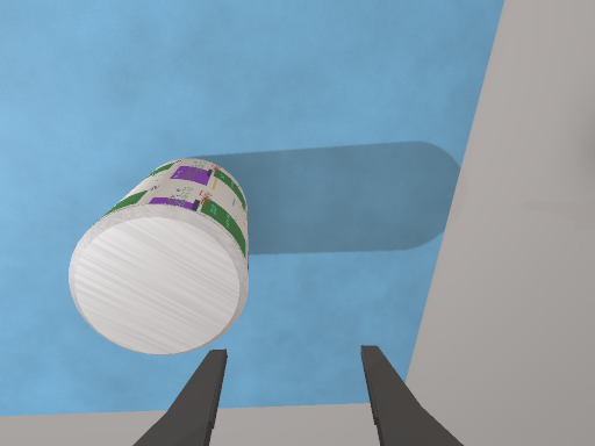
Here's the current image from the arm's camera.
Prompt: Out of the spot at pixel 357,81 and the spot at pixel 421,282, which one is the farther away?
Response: the spot at pixel 421,282

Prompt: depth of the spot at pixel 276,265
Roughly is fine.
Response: ~28 centimetres

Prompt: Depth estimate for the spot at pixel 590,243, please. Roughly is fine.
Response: ~31 centimetres

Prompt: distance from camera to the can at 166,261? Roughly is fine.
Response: ~15 centimetres

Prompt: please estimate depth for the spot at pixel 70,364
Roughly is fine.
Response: ~28 centimetres

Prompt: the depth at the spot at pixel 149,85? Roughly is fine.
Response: ~22 centimetres

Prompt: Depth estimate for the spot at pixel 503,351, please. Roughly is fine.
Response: ~34 centimetres

